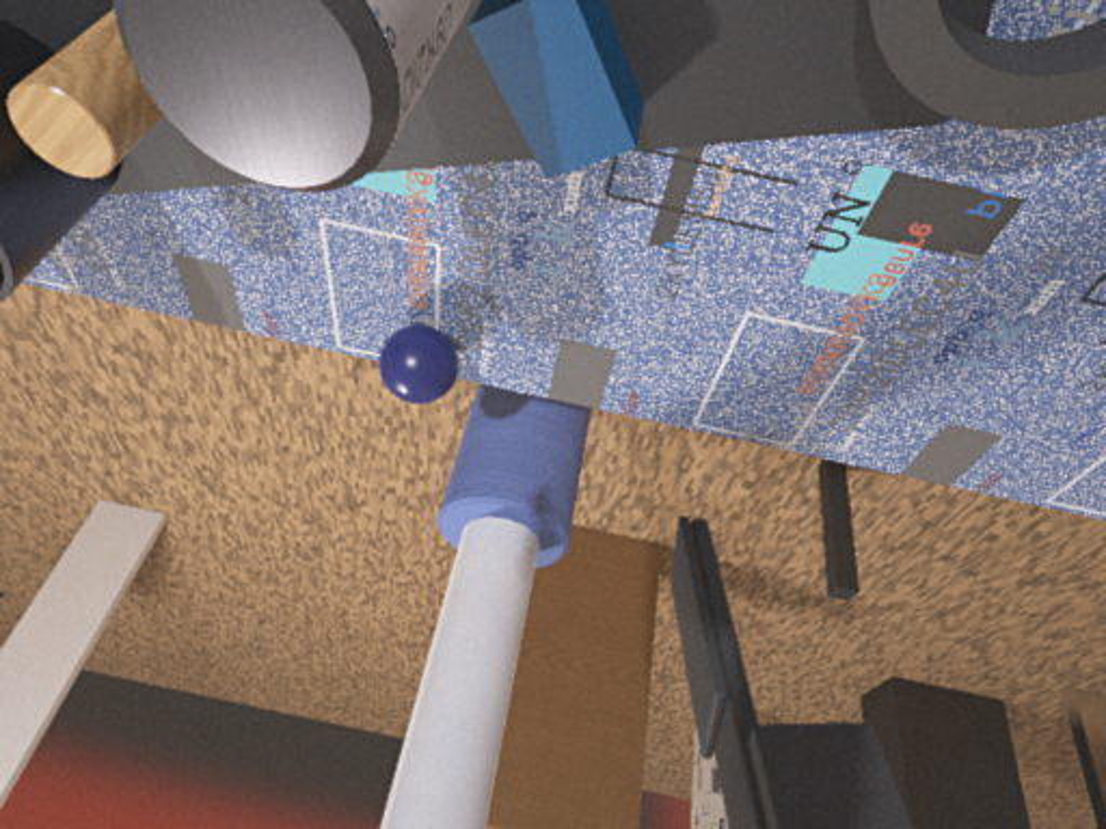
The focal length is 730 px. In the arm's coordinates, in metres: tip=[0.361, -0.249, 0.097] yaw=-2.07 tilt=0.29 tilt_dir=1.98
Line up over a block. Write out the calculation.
Block: pixel (562, 78)
Going straight down, the gripper lands at: (533, 44)
Offset right in the picture ≈ 0.009 m
Offset up in the picture ≈ -0.010 m
Picture right, in the arm's axes = (cos(yaw), sin(yaw)) = (cos(-2.07), sin(-2.07)) = (-0.479, -0.878)
Picture up, in the arm's axes = (-sin(yaw), cos(yaw)) = (0.878, -0.479)
Move = offset right · picture right + offset up · picture up = 0.009 · (-0.479, -0.878) + (-0.010) · (0.878, -0.479) = (-0.013, -0.003) m
New position = tip + move = (0.361, -0.249) + (-0.013, -0.003) = (0.348, -0.252) m
Distance to move = √((-0.013)² + (-0.003)²) = 0.013 m
Already lined up (within 0.02 m)? 0.013 < 0.02, so yes
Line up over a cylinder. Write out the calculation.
Cylinder: pixel (85, 104)
Going straight down, the gripper lands at: (533, 44)
Offset right in the picture ≈ -0.134 m
Offset up in the picture ≈ -0.011 m
Picture right, in the arm's axes = (cos(yaw), sin(yaw)) = (cos(-2.07), sin(-2.07)) = (-0.479, -0.878)
Picture up, in the arm's axes = (-sin(yaw), cos(yaw)) = (0.878, -0.479)
Move = offset right · picture right + offset up · picture up = -0.134 · (-0.479, -0.878) + (-0.011) · (0.878, -0.479) = (0.055, 0.123) m
New position = tip + move = (0.361, -0.249) + (0.055, 0.123) = (0.416, -0.126) m
Distance to move = √(0.055² + 0.123²) = 0.135 m
Already lined up (within 0.02 m)? 0.135 ≥ 0.02, so no
